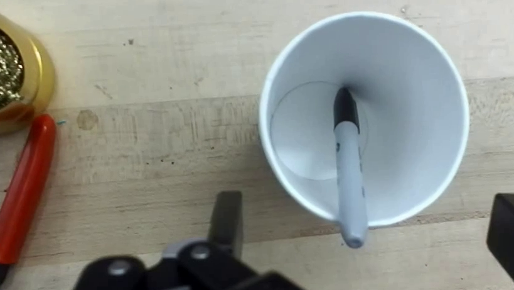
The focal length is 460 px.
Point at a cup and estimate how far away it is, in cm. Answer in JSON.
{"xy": [363, 51], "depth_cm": 22.4}
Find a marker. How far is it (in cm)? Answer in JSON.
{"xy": [346, 121], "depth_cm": 24.0}
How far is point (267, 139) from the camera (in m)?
0.18
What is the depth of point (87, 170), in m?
0.28
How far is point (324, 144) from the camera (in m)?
0.29
